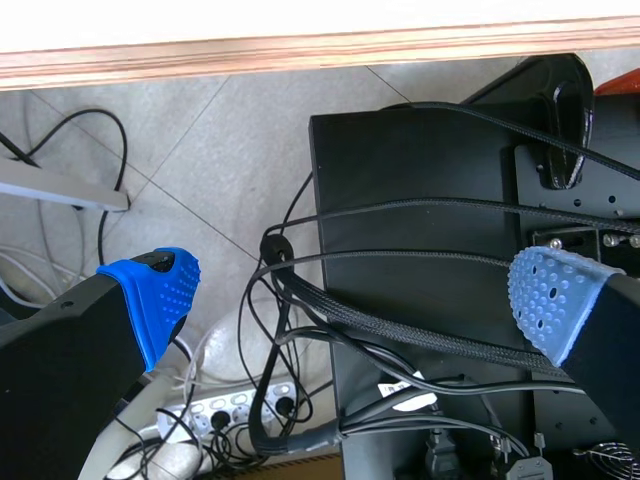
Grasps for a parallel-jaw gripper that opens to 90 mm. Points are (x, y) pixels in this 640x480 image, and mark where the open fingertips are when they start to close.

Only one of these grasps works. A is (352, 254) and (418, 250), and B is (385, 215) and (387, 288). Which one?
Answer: B

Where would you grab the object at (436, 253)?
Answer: [[387, 232], [388, 270]]

